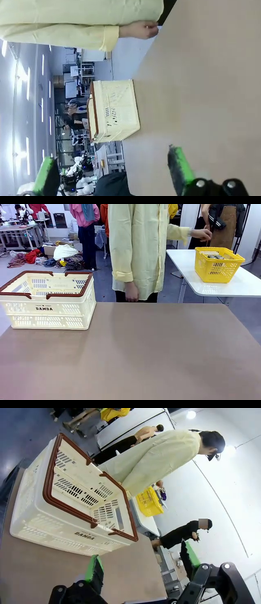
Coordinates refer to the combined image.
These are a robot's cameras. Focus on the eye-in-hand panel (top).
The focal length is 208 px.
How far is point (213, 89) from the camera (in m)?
0.437
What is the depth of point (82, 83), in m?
5.516
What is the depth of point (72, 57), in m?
5.561
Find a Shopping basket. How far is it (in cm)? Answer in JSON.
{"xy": [112, 108], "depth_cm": 94.9}
